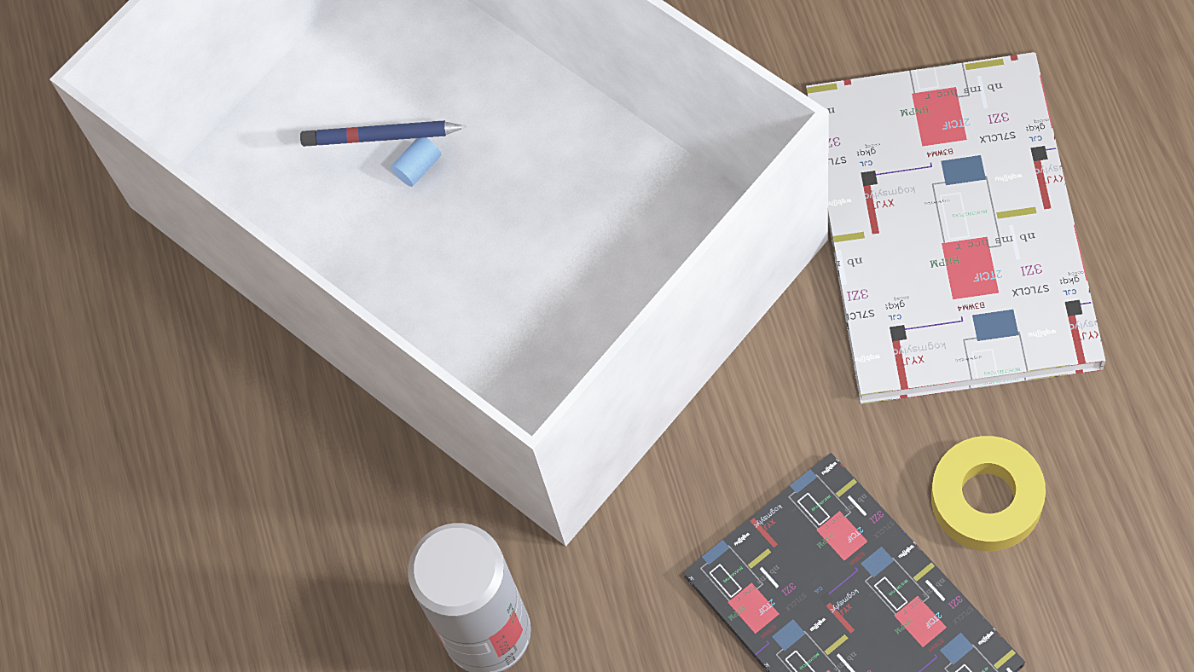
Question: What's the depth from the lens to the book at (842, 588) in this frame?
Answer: 132 cm.

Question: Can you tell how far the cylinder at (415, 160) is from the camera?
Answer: 145 cm.

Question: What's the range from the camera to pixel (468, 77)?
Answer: 149 cm.

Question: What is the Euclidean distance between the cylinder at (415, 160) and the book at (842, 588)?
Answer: 39 cm.

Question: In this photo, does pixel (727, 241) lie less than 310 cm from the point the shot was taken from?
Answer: Yes.

